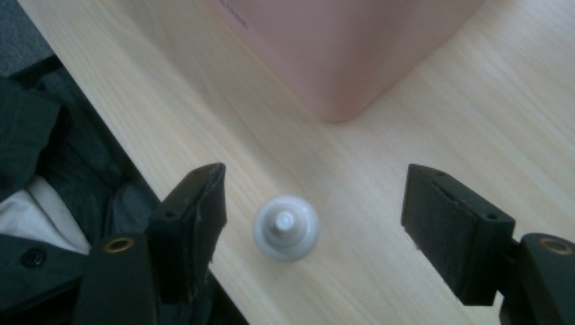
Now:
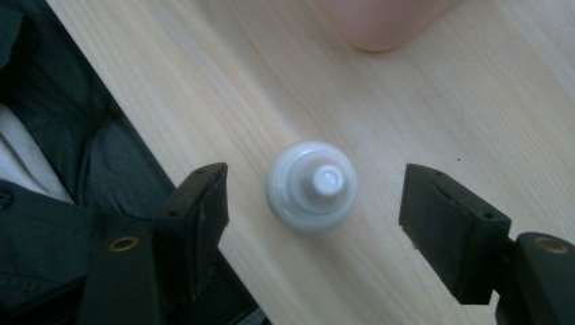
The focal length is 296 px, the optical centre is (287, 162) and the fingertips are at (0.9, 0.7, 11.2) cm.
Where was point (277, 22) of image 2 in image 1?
[261, 104]
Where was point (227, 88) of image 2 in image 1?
[224, 156]
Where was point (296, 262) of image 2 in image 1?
[285, 293]
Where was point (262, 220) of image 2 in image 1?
[256, 259]
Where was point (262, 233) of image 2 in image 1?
[256, 270]
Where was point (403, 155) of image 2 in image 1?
[366, 199]
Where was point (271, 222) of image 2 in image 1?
[263, 261]
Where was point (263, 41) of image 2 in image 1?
[251, 119]
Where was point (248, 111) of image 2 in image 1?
[242, 173]
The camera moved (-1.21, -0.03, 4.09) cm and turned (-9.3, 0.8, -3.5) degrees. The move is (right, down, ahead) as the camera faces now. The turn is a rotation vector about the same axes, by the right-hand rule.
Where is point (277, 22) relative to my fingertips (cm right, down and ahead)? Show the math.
In image 1: (261, 104)
Lens distortion: small
With the camera's turn undone = (261, 104) rotated by (9.3, -0.8, 3.5) degrees = (261, 50)
Parallax in y = 50 − 22 = 28 px
Pixels from centre = 50 − 162 = -112 px
Depth = (focal length × move down − pixels from centre × move ahead) / parallax = (296 × (-0.03) − (-112) × 4.09) / 28 = (-8.88 − (-458.08)) / 28 = 449.2 / 28 = 16.0 cm
Right of the camera = (x − centre x) × depth / focal length = (277 − 287) × 16.0 / 296 = -0.5 cm
Down from the camera = (y − centre y) × depth / focal length = (22 − 162) × 16.0 / 296 = -7.6 cm
From the fingertips = (right, down, depth) − fingertips = (-0.5, -7.6, 16.0) − (0.9, 0.7, 11.2) = (-1.4, -8.3, 4.8) cm
Between the fingers? no
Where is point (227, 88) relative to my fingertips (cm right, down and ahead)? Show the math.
In image 1: (224, 156)
Lens distortion: small
With the camera's turn undone = (224, 156) rotated by (9.3, -0.8, 3.5) degrees = (220, 103)
Parallax in y = 103 − 88 = 15 px
Pixels from centre = 103 − 162 = -59 px
Depth = (focal length × move down − pixels from centre × move ahead) / parallax = (296 × (-0.03) − (-59) × 4.09) / 15 = (-8.88 − (-241.31)) / 15 = 232.43 / 15 = 15.5 cm
Right of the camera = (x − centre x) × depth / focal length = (227 − 287) × 15.5 / 296 = -3.1 cm
Down from the camera = (y − centre y) × depth / focal length = (88 − 162) × 15.5 / 296 = -3.9 cm
From the fingertips = (right, down, depth) − fingertips = (-3.1, -3.9, 15.5) − (0.9, 0.7, 11.2) = (-4.0, -4.6, 4.3) cm
Between the fingers? no
